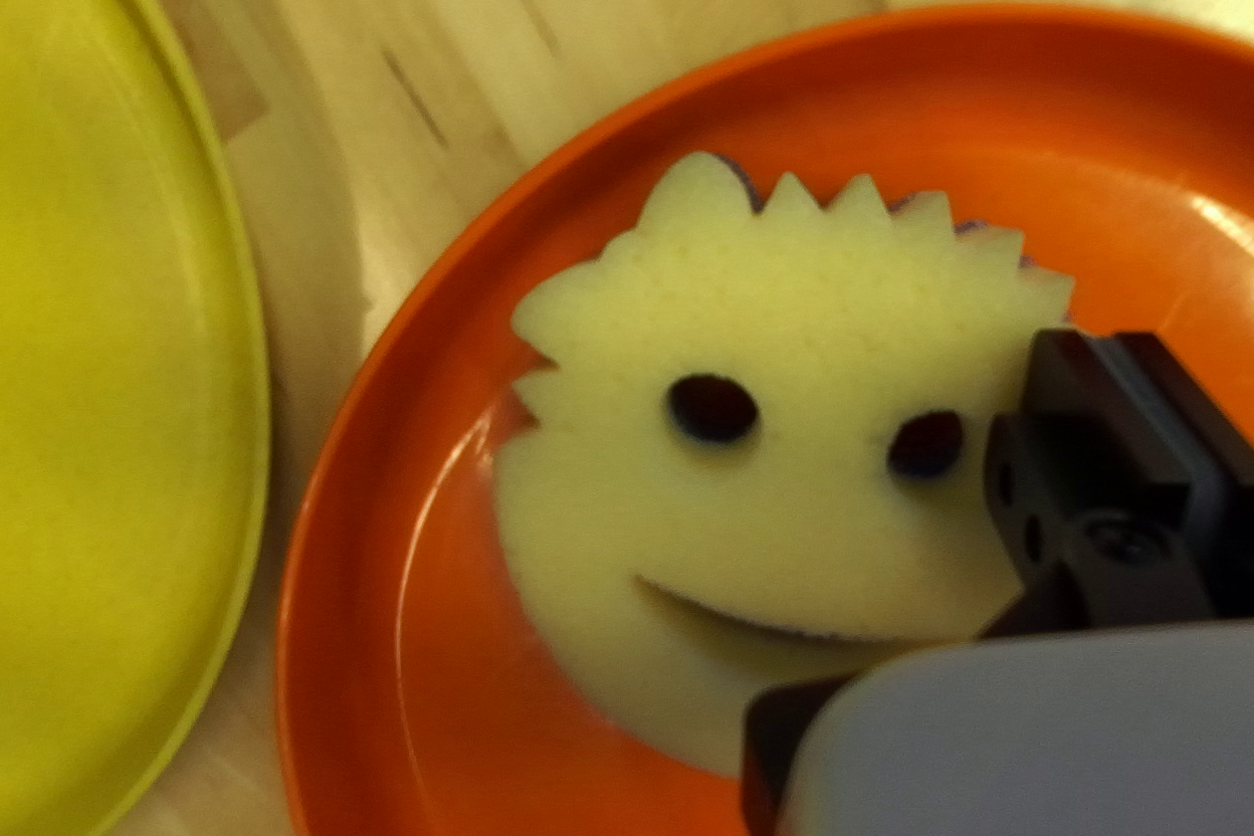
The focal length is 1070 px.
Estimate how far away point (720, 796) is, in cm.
23.0
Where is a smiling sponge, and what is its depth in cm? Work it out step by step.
Location: (748, 530)
Endpoints: (708, 769), (811, 195)
Span in the image = sqrt((811 - 708)^2 + (769 - 195)^2) = 583 px
Physical span ≈ 10.0 cm
Distance from the camera = focal length * physical span / span in the image = 1070 * 10.0 / 583 = 18.4 cm
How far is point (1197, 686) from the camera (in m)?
0.07
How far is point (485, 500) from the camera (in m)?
0.21
